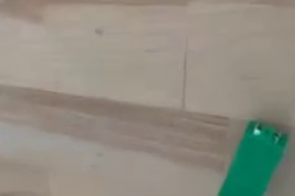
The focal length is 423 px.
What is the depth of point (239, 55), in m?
0.171
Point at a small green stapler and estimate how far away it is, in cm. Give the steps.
Position in the image: (251, 169)
Edges: (232, 162), (270, 179)
Apparent size = sqrt((270 - 232)^2 + (179 - 162)^2) = 42 px
Real size ≈ 1.6 cm
Distance from the camera = focal length * real size / apparent size = 423 * 1.6 / 42 = 16.1 cm
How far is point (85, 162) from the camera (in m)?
0.228
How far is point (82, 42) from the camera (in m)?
0.200
